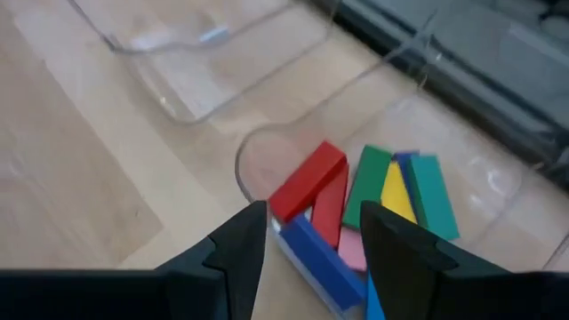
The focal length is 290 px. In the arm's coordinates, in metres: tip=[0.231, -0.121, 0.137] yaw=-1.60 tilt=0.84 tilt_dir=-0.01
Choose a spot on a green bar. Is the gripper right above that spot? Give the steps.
Green bar: at (374, 159)
Spot straight below the gripper: (305, 263)
Error right in the image ≈ 0.063 m
Error up in the image ≈ 0.084 m
Image right, in the arm's axes = (cos(yaw), sin(yaw)) = (cos(-1.60), sin(-1.60)) = (-0.029, -1.000)
Image up, in the arm's axes = (-sin(yaw), cos(yaw)) = (1.000, -0.029)
Move = error right × image right + error up × image up = 0.063 × (-0.029, -1.000) + 0.084 × (1.000, -0.029) = (0.082, -0.065) m
Target = tip + move = (0.231, -0.121) + (0.082, -0.065) = (0.313, -0.186) m
Distance to move = √(0.082² + (-0.065)²) = 0.105 m
Lined up (within 0.02 m)? 0.105 ≥ 0.02, so no
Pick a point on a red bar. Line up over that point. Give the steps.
Red bar: at (293, 196)
Spot straight below the gripper: (305, 263)
Error right in the image ≈ -0.008 m
Error up in the image ≈ 0.051 m
Image right, in the arm's axes = (cos(yaw), sin(yaw)) = (cos(-1.60), sin(-1.60)) = (-0.029, -1.000)
Image up, in the arm's axes = (-sin(yaw), cos(yaw)) = (1.000, -0.029)
Move = error right × image right + error up × image up = -0.008 × (-0.029, -1.000) + 0.051 × (1.000, -0.029) = (0.051, 0.007) m
Target = tip + move = (0.231, -0.121) + (0.051, 0.007) = (0.282, -0.114) m
Distance to move = √(0.051² + 0.007²) = 0.051 m
Lined up before moving (within 0.02 m)? 0.051 ≥ 0.02, so no
